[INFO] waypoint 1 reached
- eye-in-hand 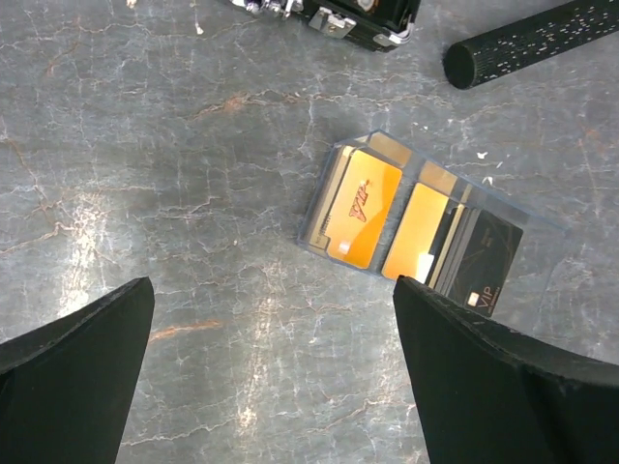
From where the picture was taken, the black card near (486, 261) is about 0.377 m away.
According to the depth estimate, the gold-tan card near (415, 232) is 0.370 m from the camera.
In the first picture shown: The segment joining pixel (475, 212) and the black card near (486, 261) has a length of 0.045 m.
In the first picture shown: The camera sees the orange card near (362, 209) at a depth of 0.337 m.
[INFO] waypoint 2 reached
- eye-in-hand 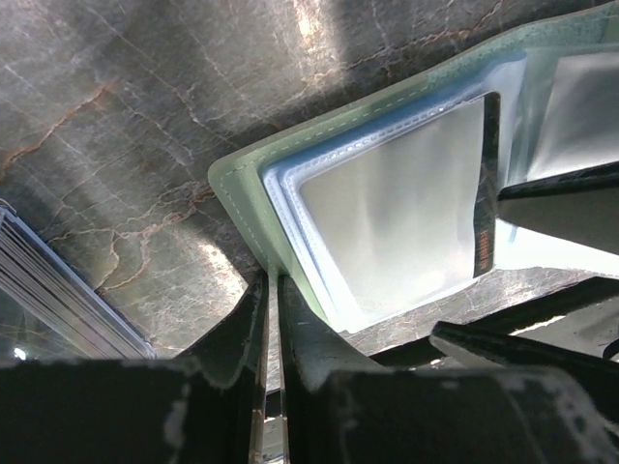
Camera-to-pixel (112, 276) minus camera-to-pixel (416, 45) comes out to 0.025 m.
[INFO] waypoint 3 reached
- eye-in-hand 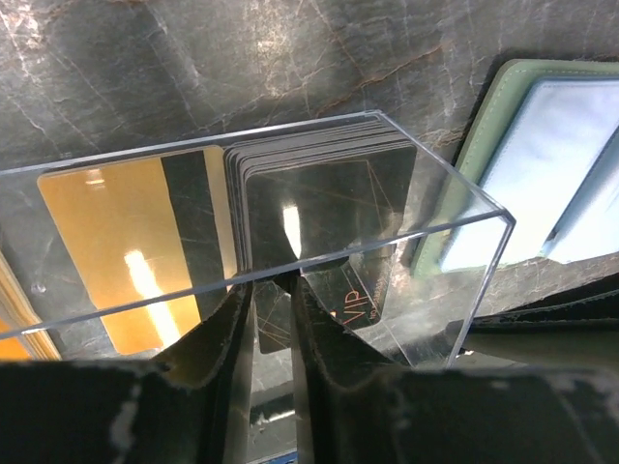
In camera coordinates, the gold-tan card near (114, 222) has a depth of 0.122 m.
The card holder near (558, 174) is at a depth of 0.189 m.
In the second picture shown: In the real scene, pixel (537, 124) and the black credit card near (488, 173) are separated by 0.018 m, point to point.
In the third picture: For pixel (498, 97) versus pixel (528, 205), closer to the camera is pixel (498, 97).
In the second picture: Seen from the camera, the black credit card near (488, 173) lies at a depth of 0.131 m.
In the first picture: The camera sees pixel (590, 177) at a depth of 0.447 m.
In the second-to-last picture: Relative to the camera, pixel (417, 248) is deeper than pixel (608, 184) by 0.041 m.
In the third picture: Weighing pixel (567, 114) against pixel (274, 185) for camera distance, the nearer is pixel (274, 185).
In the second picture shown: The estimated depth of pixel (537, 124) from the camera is 0.125 m.
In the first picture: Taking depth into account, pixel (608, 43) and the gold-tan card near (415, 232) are 0.287 m apart.
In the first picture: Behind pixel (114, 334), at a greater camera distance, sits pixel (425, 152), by 0.266 m.
